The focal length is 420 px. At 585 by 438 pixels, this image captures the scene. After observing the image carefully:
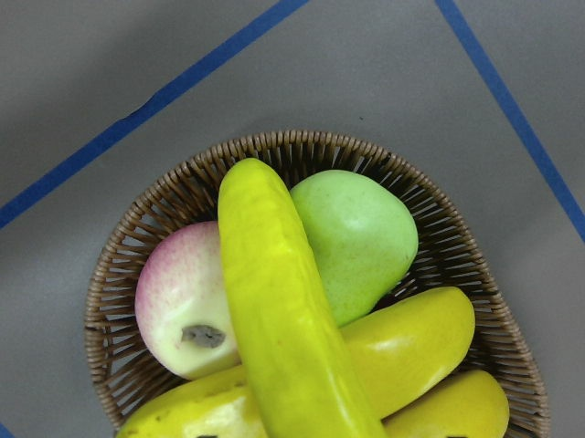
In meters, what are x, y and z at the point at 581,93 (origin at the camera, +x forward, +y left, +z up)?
(0.276, -0.190, 0.082)

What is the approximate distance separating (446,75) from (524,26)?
0.058m

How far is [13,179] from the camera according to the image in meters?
0.258

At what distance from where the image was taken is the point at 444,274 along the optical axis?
264 millimetres

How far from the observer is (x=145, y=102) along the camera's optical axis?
0.257 m

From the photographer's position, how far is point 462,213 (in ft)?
0.925

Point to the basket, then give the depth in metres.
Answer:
(311, 142), 0.231 metres

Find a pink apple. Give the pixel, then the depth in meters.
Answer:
(178, 306), 0.196 meters

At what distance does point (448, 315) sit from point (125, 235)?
175mm

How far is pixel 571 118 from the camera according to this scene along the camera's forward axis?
0.912 feet

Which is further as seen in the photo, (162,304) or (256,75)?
(256,75)

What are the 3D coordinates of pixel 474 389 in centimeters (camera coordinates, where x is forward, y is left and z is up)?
(21.6, -9.3, -8.8)

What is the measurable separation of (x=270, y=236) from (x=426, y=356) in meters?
0.088

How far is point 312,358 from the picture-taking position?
0.143 m

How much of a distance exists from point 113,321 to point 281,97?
6.49 inches

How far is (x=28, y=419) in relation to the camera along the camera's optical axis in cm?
28.0

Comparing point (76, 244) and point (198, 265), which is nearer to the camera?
point (198, 265)

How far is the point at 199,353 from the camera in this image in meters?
0.201

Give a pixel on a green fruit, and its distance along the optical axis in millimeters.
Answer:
(361, 233), 203 millimeters

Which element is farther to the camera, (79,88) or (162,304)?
(79,88)
